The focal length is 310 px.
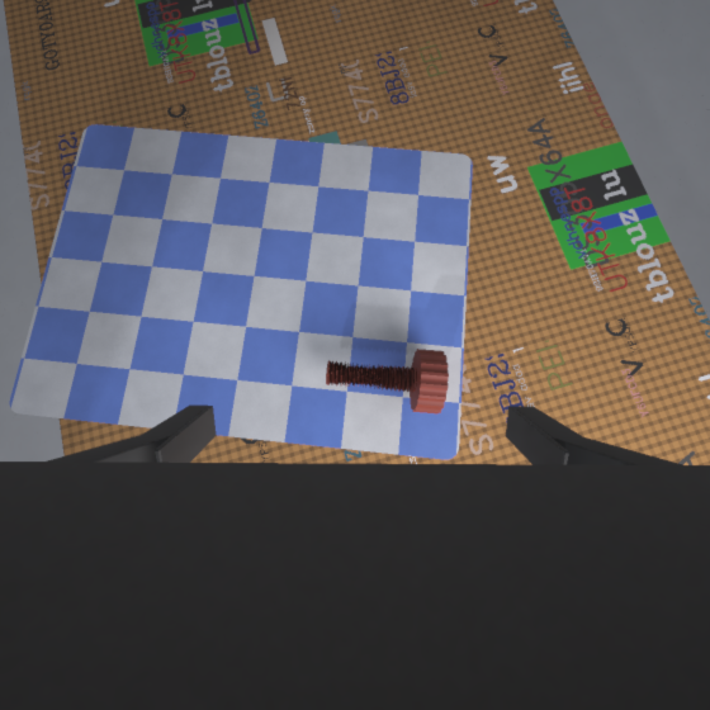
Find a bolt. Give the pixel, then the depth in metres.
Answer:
(416,379), 0.227 metres

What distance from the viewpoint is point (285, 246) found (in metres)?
0.28

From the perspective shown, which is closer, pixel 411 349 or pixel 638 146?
pixel 411 349

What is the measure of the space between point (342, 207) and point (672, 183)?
167.0 centimetres

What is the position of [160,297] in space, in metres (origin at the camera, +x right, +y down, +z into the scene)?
(-0.173, -0.051, 0.274)

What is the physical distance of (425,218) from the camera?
28.3cm

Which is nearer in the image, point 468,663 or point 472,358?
point 468,663

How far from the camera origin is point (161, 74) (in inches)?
12.27

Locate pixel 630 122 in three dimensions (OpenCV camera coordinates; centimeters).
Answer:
(113.3, -95.6, 127.0)

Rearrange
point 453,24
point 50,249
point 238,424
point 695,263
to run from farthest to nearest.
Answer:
1. point 695,263
2. point 453,24
3. point 50,249
4. point 238,424

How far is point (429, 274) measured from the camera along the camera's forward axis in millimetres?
275

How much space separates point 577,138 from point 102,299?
465mm

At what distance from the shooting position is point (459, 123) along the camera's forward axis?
0.980 feet

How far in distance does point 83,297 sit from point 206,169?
0.16 meters

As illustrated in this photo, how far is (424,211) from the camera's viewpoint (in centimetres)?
28.5

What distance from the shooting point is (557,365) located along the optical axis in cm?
26.1

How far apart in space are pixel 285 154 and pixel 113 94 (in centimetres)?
18.8

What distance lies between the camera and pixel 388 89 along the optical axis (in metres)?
0.31
